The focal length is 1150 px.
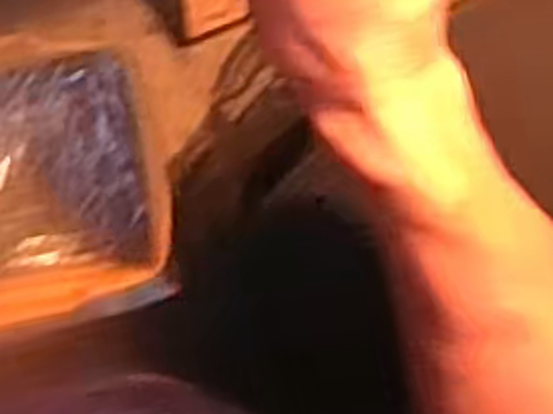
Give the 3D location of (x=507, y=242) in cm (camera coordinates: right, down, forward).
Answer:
(8.7, 1.3, 45.0)

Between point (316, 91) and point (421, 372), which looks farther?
point (421, 372)

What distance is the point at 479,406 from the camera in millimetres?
456

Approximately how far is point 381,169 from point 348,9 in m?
0.065

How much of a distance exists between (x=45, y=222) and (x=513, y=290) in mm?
226

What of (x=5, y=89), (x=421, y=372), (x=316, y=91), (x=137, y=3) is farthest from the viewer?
(x=137, y=3)

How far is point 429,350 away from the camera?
0.460m

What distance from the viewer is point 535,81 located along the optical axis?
0.556m

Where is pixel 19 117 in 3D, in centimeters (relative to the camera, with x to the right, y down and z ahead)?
(-12.0, -4.2, 52.7)

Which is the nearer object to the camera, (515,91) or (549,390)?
(549,390)

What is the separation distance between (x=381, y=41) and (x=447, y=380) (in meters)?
0.140

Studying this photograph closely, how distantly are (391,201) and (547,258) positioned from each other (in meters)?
0.069

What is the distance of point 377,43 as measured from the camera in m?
0.404

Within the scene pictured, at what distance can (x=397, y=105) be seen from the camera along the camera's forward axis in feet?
1.374

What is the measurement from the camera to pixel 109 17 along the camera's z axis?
2.957 ft

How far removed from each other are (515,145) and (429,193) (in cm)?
14.6

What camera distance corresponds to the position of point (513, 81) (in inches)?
21.98

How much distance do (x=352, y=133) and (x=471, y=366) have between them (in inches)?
4.04

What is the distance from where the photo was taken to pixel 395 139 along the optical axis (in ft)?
1.388

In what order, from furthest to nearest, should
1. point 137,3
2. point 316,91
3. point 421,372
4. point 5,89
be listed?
point 137,3
point 5,89
point 421,372
point 316,91

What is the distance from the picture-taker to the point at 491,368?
17.78 inches

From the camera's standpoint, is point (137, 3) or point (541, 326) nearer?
point (541, 326)

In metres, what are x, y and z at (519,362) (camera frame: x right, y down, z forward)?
(0.091, 0.059, 0.450)
